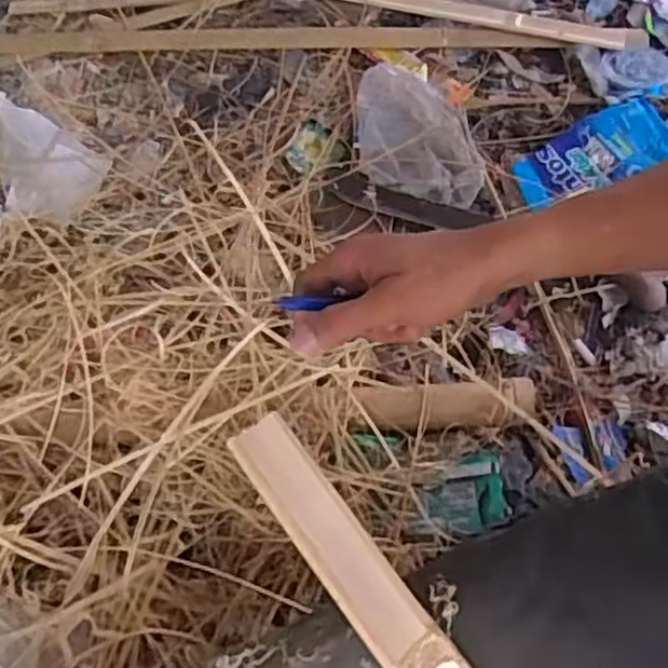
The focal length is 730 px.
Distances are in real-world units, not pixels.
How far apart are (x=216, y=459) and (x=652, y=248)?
15.99 inches

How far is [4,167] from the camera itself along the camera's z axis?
0.896m

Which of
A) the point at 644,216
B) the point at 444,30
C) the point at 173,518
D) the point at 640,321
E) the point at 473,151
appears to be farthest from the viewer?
the point at 444,30

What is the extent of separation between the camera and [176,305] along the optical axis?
28.46 inches

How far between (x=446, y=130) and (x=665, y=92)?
0.297m

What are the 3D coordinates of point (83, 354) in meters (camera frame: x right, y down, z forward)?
(-0.214, 0.009, 0.683)

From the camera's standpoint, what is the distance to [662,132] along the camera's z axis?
79.0 centimetres

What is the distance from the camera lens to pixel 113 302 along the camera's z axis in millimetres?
719

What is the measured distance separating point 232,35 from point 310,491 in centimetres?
72.9

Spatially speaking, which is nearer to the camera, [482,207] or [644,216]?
[644,216]

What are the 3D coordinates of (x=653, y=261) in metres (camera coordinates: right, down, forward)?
(0.205, -0.048, 0.444)

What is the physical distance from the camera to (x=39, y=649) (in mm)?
617

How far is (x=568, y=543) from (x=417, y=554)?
0.255 metres

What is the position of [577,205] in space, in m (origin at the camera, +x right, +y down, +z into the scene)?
(0.152, -0.081, 0.430)

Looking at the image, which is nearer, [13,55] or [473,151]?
[473,151]

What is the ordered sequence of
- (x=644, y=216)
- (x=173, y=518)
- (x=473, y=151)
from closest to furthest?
(x=644, y=216)
(x=173, y=518)
(x=473, y=151)

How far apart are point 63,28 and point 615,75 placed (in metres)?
0.762

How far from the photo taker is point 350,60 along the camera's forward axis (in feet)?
3.064

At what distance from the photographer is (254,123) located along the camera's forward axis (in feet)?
2.986

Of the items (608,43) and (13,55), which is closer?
(608,43)

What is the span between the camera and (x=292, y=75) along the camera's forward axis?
94.9 cm

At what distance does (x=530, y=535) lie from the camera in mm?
442

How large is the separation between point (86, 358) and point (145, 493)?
130 millimetres
